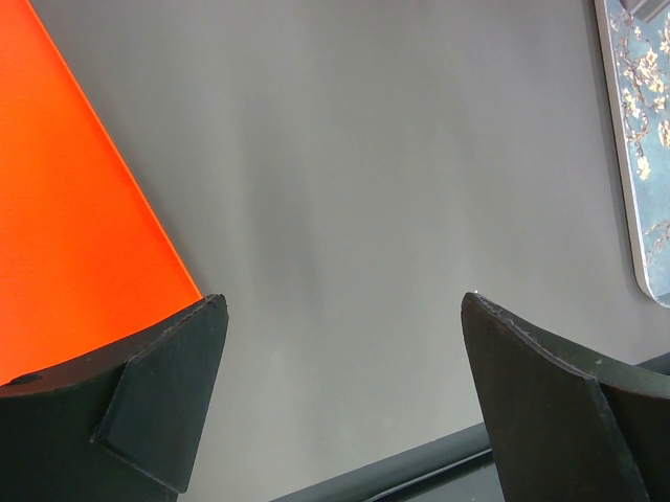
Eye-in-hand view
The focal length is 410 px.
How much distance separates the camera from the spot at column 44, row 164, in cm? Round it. 25 centimeters
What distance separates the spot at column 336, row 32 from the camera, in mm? 326 millimeters
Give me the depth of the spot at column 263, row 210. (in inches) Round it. 12 inches
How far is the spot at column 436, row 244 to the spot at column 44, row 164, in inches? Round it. 11 inches
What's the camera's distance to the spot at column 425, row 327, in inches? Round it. 14 inches
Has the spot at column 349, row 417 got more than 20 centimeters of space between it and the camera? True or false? True
